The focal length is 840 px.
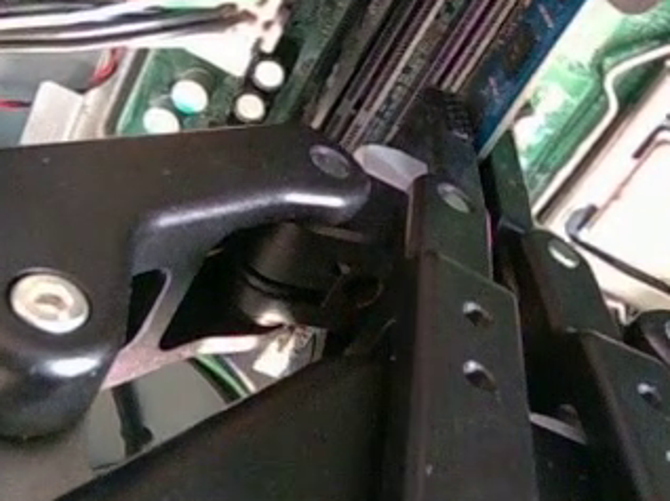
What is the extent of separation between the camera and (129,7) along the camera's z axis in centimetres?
13.5

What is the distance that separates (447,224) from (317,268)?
0.020 meters

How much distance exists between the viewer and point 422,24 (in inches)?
6.52

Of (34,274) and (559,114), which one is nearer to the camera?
(34,274)

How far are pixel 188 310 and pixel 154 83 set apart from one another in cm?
8.6

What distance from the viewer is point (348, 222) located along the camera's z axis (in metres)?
0.118

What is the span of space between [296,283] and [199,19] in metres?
0.055

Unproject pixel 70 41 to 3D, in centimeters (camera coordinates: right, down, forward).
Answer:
(-4.2, -3.3, 13.3)

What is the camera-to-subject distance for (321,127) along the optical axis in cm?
18.1

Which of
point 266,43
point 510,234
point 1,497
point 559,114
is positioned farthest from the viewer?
point 559,114

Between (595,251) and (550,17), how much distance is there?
0.213 ft

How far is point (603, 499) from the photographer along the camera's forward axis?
86mm

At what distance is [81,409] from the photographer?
7.6cm

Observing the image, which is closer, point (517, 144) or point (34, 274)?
point (34, 274)

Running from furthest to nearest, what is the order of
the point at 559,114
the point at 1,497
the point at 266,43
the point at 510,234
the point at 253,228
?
the point at 559,114
the point at 266,43
the point at 510,234
the point at 253,228
the point at 1,497

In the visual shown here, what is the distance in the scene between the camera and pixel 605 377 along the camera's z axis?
0.095 metres

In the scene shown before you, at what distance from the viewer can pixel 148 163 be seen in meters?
0.099

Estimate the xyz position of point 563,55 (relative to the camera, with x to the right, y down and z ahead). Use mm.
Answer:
(49, -42, 173)

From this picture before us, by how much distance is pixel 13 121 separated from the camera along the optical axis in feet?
0.693

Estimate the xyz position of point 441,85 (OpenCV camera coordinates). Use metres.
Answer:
(0.022, -0.035, 0.172)

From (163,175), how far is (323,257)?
0.028 meters

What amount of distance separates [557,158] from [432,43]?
4.1 cm

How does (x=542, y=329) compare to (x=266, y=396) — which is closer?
(x=266, y=396)
